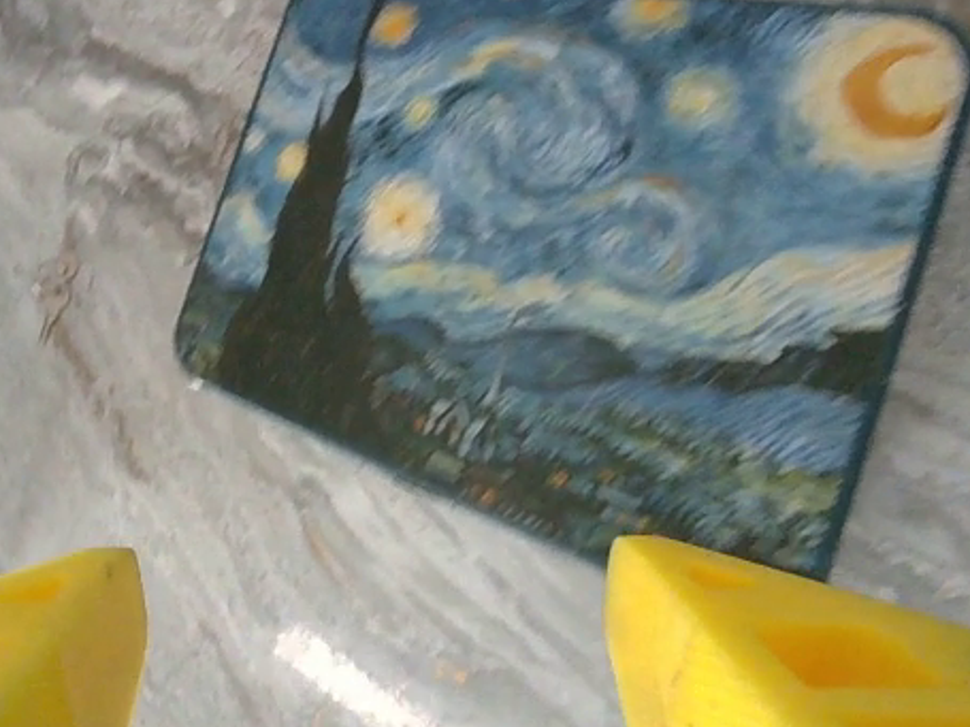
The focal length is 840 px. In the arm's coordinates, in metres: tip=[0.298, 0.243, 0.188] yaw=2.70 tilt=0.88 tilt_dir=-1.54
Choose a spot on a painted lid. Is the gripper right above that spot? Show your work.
Painted lid: pixel (597, 246)
Going straight down, the gripper lands at: (597, 551)
Offset right in the image ≈ 0.007 m
Offset up in the image ≈ 0.065 m
Image right, in the arm's axes = (cos(yaw), sin(yaw)) = (cos(2.70), sin(2.70)) = (-0.904, 0.427)
Image up, in the arm's axes = (-sin(yaw), cos(yaw)) = (-0.427, -0.904)
Move = offset right × image right + offset up × image up = 0.007 × (-0.904, 0.427) + 0.065 × (-0.427, -0.904) = (-0.034, -0.056) m
Goal = tip + move = (0.298, 0.243) + (-0.034, -0.056) = (0.264, 0.187) m
Length of the move = √((-0.034)² + (-0.056)²) = 0.066 m
Lined up (within 0.02 m)? 0.066 ≥ 0.02, so no
